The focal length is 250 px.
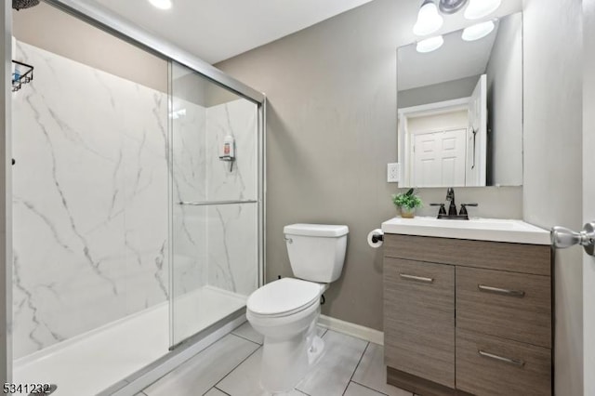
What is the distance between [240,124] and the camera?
6.97 ft

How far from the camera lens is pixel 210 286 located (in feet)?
6.51

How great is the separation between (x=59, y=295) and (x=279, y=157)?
1765 millimetres

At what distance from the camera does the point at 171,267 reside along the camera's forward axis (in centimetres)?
168

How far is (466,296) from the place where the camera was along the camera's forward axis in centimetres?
108

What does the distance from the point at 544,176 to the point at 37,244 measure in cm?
271

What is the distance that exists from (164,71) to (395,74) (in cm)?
196

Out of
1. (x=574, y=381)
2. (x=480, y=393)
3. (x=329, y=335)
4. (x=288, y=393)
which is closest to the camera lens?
(x=574, y=381)

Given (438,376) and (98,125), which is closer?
(438,376)

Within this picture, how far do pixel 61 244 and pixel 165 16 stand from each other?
1.73m

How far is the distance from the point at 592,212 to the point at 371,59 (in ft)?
5.19

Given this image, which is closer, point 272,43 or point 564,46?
point 564,46

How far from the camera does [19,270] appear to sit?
57.9 inches

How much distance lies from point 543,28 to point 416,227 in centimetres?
99

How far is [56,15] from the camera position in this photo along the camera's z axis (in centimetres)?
158

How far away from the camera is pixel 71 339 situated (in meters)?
1.65

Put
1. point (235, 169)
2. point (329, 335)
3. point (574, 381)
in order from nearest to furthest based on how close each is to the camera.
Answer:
point (574, 381) → point (329, 335) → point (235, 169)

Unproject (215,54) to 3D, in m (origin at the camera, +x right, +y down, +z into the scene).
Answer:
(-0.75, -1.32, 2.29)

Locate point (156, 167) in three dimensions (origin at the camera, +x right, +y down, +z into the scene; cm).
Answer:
(-124, -27, 219)

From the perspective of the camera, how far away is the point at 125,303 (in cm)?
196

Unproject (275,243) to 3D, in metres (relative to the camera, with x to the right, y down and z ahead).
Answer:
(-0.19, 0.39, 2.13)

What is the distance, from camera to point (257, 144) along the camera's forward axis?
2152 millimetres

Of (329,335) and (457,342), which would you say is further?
(329,335)
